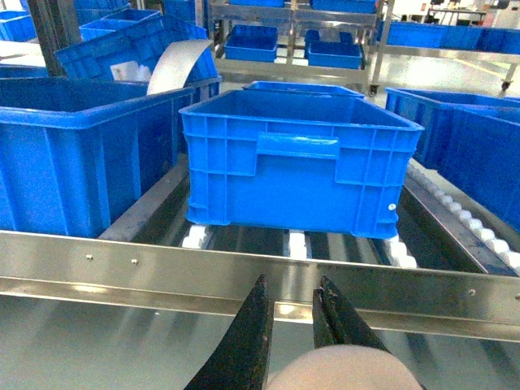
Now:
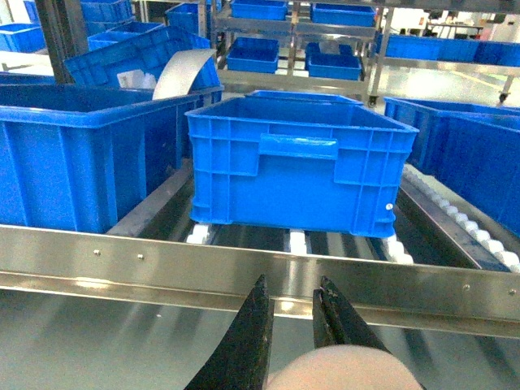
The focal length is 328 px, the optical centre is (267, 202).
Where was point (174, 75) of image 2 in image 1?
[169, 67]
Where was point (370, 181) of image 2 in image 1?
[372, 181]
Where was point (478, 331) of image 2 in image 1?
[482, 335]
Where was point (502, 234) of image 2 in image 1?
[508, 233]
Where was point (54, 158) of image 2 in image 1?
[41, 159]
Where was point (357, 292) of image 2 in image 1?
[358, 297]
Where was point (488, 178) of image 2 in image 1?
[493, 174]
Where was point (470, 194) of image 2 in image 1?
[473, 190]
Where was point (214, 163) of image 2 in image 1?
[211, 163]
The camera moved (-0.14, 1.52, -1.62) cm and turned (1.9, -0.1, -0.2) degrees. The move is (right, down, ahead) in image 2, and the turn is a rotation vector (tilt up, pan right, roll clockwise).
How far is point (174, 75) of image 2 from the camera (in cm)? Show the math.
Match in image 1: (169, 67)
Lens distortion: small
Without the rotation = (169, 67) rotated by (-1.9, 0.1, 0.2) degrees = (171, 79)
Disparity in y = 79 - 75 = 4 px, too small to triangulate
Depth ≈ 75.4 cm
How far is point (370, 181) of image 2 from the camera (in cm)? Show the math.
Match in image 1: (372, 181)
Lens distortion: small
Without the rotation = (372, 181) rotated by (-1.9, 0.1, 0.2) degrees = (373, 192)
Disparity in y = 192 - 181 = 11 px
Pixels from centre = 192 - 202 = -10 px
Depth = (focal length × move down - pixels from centre × move ahead) / disparity = (328 × 1.52 - (-10) × (-1.62)) / 11 = (498.56 - 16.2) / 11 = 482.36 / 11 = 43.9 cm
